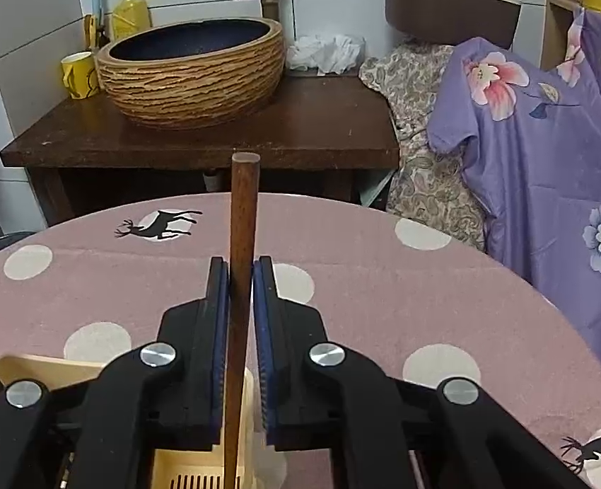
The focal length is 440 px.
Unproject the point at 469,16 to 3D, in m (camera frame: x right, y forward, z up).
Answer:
(0.355, 0.738, 0.432)

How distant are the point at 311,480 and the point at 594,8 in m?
1.038

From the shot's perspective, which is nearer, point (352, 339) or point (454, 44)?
point (352, 339)

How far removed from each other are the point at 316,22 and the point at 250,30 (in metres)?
0.200

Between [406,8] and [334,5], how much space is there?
0.250m

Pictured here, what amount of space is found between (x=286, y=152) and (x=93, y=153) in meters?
0.363

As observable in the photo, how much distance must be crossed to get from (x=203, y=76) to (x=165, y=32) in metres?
0.343

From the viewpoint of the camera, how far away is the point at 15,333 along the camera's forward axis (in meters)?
0.395

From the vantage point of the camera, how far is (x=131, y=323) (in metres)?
0.419

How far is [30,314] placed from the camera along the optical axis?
1.374 feet

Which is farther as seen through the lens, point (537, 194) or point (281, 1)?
point (281, 1)

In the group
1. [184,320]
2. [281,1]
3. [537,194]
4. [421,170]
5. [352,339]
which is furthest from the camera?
[281,1]

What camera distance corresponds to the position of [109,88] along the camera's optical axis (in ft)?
2.382

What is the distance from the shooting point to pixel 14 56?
29.24 inches

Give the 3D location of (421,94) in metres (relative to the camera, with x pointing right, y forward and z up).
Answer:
(0.246, 0.803, 0.286)

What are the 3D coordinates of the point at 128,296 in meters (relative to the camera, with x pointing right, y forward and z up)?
(-0.185, 0.449, -0.062)

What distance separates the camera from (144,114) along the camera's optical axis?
735mm

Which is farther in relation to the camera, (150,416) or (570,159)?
(570,159)

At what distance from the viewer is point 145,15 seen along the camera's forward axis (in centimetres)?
95.8

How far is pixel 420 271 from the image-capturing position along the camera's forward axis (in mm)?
470

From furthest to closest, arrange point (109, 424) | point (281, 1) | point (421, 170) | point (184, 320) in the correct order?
point (281, 1)
point (421, 170)
point (184, 320)
point (109, 424)

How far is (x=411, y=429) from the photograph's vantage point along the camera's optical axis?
7.5 centimetres

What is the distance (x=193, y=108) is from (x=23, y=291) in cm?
43.3
